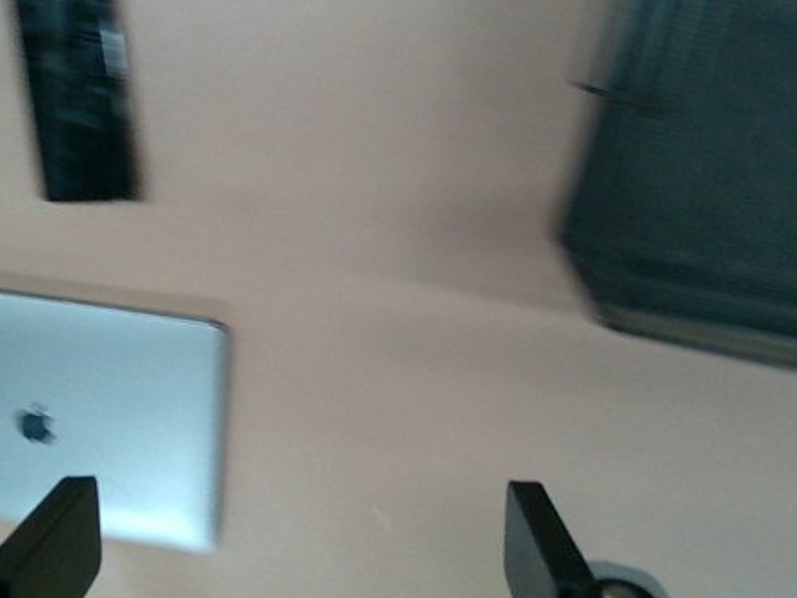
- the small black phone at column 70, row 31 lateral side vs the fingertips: left
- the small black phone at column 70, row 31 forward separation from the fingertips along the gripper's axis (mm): 325
